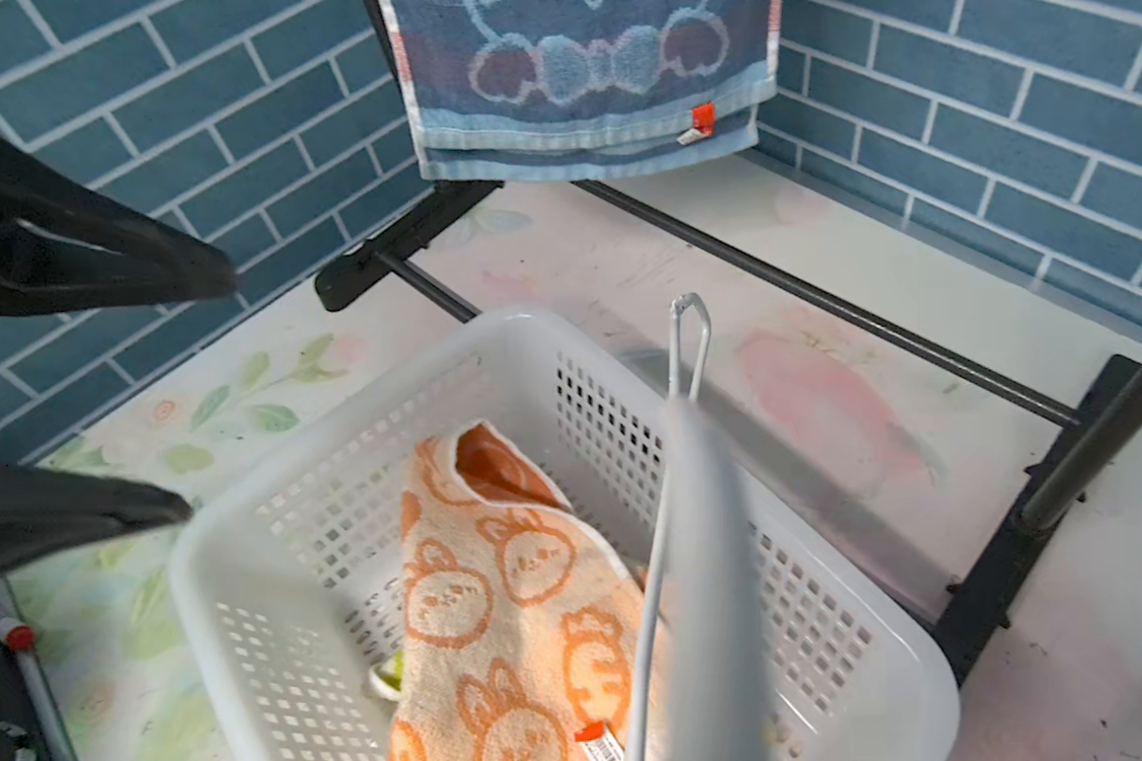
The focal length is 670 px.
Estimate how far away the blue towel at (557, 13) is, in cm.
40.3
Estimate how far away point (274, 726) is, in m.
0.33
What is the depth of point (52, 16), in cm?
47.8
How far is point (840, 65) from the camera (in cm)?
57.8
